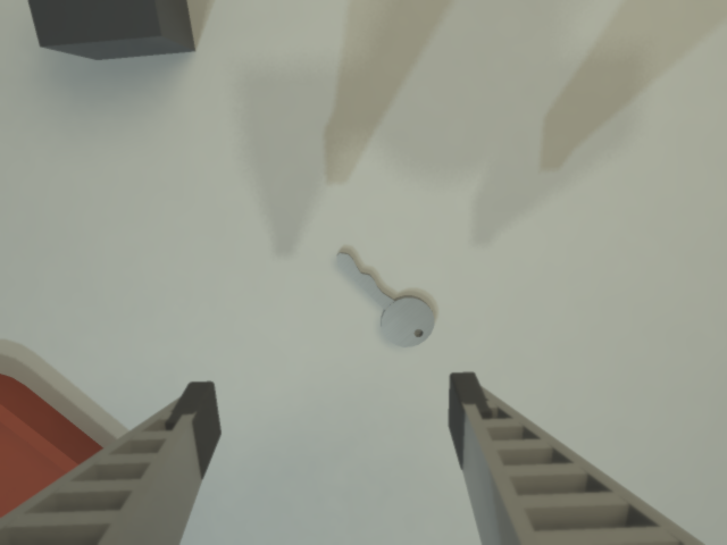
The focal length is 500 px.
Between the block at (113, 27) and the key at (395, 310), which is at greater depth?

key

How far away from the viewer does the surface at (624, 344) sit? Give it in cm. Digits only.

23.2

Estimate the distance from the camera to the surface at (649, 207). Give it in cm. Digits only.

21.3

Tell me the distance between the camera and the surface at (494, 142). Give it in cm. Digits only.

20.2

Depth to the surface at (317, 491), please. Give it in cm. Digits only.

24.9

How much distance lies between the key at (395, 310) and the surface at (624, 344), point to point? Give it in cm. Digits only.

10.9

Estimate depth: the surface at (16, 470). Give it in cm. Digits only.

23.5

